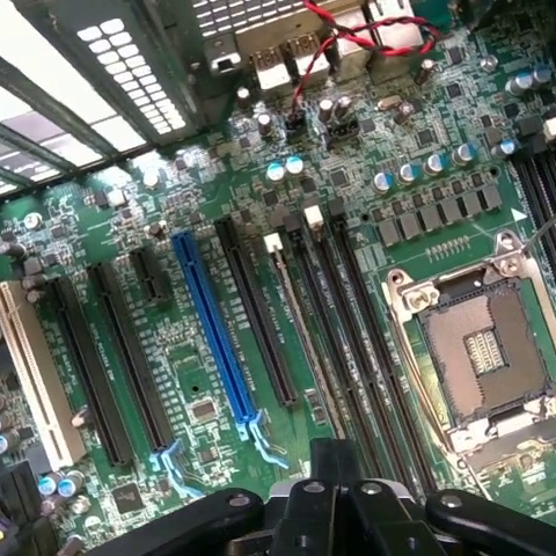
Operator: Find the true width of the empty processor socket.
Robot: 1.9 inches
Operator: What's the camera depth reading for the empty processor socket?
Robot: 8.6 inches
